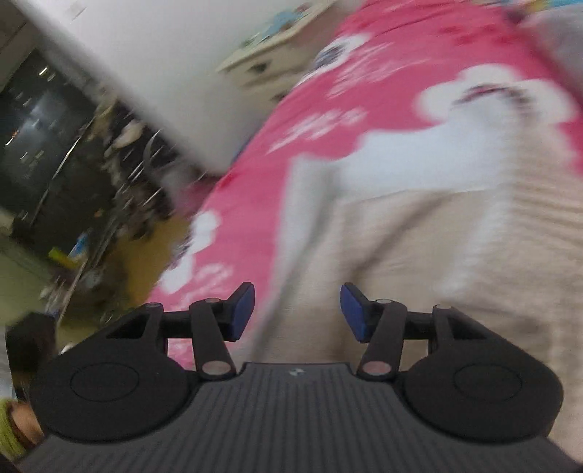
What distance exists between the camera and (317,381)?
0.182 feet

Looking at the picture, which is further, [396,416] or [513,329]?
[513,329]

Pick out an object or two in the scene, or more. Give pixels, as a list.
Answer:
- white wall (164, 55)
- cream nightstand (277, 47)
- garment (437, 273)

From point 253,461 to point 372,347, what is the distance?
4.5cm

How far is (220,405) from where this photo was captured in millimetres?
46

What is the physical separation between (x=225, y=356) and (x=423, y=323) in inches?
2.53

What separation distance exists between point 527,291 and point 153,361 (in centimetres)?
20.2

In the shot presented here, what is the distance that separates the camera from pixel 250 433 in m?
0.040

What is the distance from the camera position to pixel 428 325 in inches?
3.19

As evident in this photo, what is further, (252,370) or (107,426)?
(252,370)

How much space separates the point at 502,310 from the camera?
13.8 centimetres

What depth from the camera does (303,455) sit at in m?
0.035

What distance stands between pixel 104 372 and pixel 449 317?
10.5 centimetres

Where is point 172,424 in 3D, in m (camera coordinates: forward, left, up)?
(0.039, 0.024, -0.036)

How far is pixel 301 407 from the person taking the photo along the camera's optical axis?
0.047 meters

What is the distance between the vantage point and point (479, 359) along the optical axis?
5.4cm

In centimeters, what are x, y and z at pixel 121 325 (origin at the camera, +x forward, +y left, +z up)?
(7.6, 6.0, -3.0)
